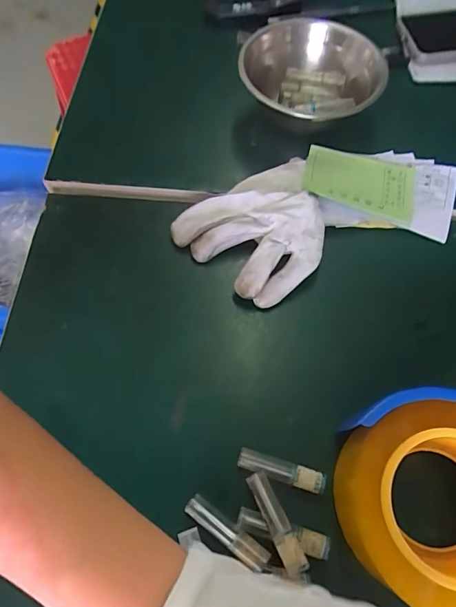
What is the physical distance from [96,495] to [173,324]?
14.9cm

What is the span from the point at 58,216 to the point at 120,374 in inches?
6.09

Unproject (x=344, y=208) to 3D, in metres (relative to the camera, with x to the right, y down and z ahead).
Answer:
(0.098, -0.079, 0.341)

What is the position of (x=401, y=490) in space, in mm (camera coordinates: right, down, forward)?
(142, 152, 332)

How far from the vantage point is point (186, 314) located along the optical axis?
1.041ft

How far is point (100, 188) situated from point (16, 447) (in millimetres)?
243

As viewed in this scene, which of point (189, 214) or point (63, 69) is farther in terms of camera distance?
point (63, 69)

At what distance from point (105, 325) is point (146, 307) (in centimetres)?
3.5

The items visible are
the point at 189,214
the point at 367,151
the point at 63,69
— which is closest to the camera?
the point at 189,214

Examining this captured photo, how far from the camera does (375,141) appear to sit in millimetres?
372

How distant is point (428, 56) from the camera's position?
42.0cm

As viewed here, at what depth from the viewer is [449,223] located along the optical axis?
13.45 inches

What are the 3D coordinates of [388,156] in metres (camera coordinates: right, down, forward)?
(0.147, -0.134, 0.372)

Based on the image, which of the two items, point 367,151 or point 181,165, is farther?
point 181,165

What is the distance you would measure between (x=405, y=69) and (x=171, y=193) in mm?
274

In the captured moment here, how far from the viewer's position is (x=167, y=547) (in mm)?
184

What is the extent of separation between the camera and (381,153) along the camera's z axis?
372 millimetres

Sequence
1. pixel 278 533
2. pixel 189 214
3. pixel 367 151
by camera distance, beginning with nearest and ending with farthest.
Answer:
pixel 278 533, pixel 189 214, pixel 367 151

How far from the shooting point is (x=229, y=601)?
0.172m

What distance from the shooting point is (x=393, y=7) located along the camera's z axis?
1.511 ft

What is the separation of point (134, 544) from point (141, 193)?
0.273 meters

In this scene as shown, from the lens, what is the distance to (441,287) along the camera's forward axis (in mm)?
335

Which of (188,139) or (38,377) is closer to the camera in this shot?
(38,377)
